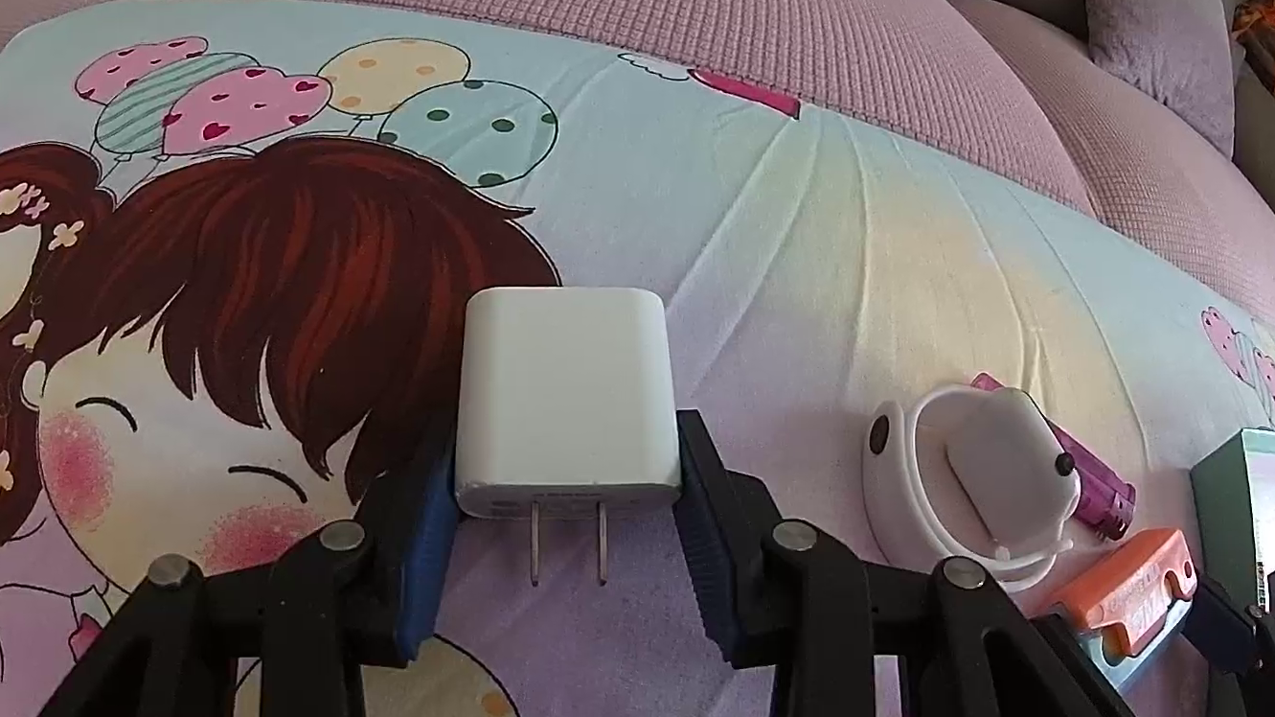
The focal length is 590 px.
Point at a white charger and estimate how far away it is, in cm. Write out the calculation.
Pixel: (565, 410)
Edge pixels: (456, 435), (677, 435)
Span in pixels = 677 - 456 = 221 px
Actual span ≈ 3.9 cm
Depth = focal length * actual span / span in pixels = 590 * 3.9 / 221 = 10.4 cm
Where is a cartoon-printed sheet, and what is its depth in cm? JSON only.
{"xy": [150, 293], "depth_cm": 12.9}
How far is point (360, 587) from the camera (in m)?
0.069
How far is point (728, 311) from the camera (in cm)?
15.0
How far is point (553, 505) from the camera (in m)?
0.102
